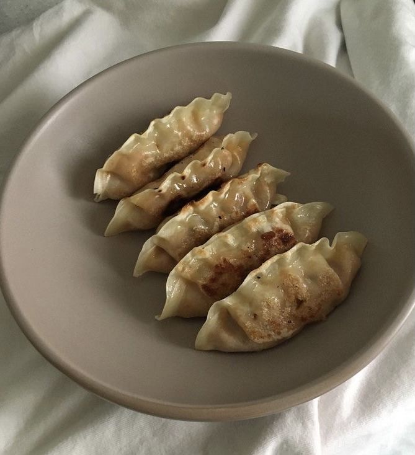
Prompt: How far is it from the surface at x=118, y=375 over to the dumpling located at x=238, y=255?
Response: 7.6 centimetres

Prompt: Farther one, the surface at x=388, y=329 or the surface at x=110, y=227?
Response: The surface at x=110, y=227

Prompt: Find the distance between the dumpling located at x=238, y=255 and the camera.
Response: 40.0 centimetres

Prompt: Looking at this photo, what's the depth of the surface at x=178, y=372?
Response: 37.6 centimetres

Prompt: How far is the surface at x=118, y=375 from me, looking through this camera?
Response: 36.9 centimetres

